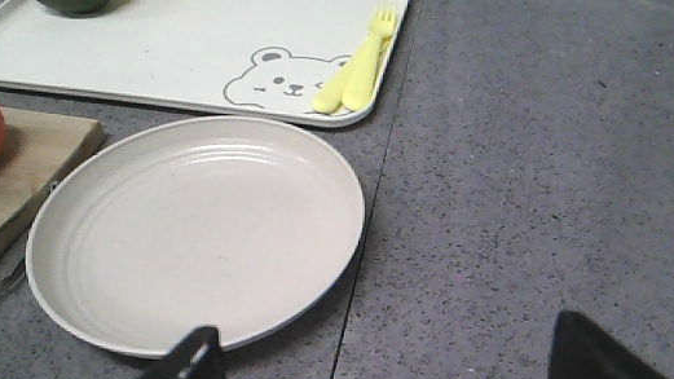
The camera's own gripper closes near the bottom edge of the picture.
From the wrist camera, does the fork at 356,96 show up left or right of the gripper?

left

Along the approach direction, how far is the fork at 356,96 past the fingertips?

40.6cm

On which side, left or right, of the fingers is the plate at 212,220?

left

